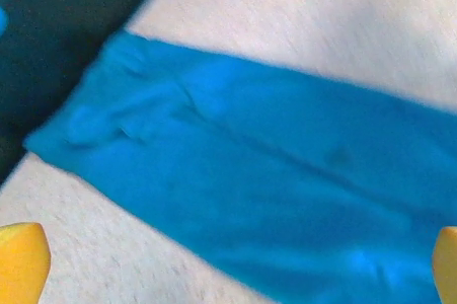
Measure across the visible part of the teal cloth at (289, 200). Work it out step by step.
True span ≈ 22.5 cm
Edge pixels: (266, 294), (321, 78)
Span in pixels = √((321 - 266)² + (294 - 78)²) = 223 px
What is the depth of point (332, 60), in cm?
44.8
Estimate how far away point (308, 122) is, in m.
0.41
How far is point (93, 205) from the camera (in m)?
0.48
